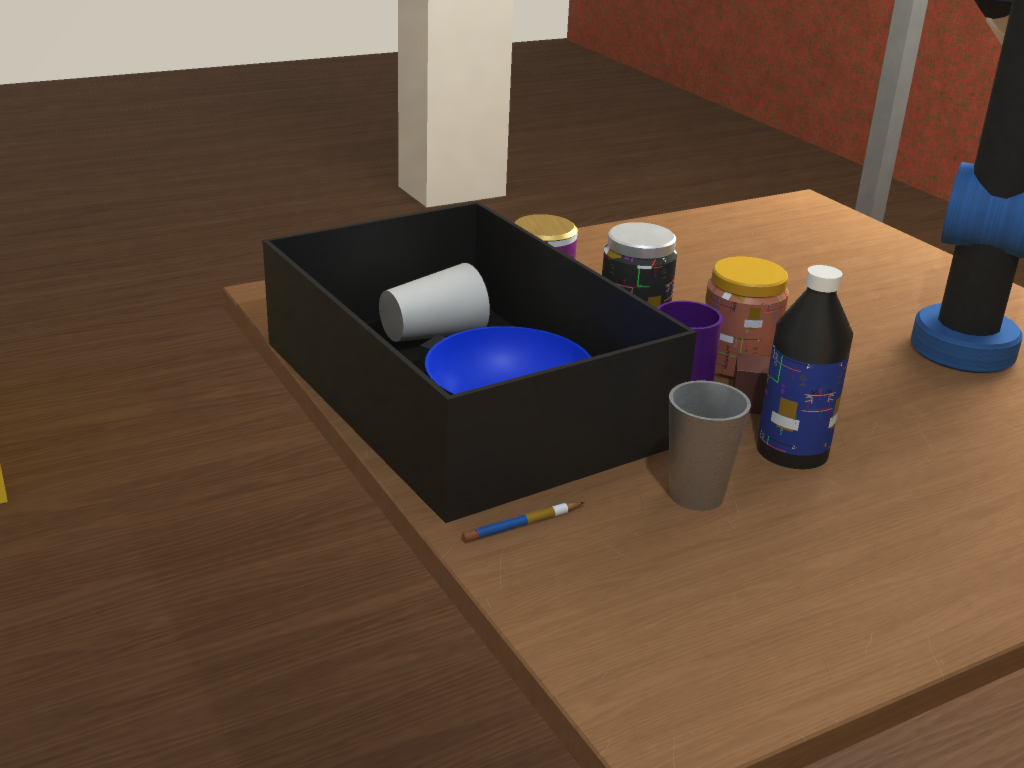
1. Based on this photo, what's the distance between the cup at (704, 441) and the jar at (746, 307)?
260 mm
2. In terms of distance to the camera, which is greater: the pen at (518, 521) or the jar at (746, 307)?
The jar
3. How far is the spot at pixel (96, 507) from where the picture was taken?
2328 mm
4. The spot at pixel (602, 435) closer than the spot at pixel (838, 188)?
Yes
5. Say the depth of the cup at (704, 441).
986 mm
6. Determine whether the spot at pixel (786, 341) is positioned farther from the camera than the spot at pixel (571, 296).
No
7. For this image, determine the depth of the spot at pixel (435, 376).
1152 mm
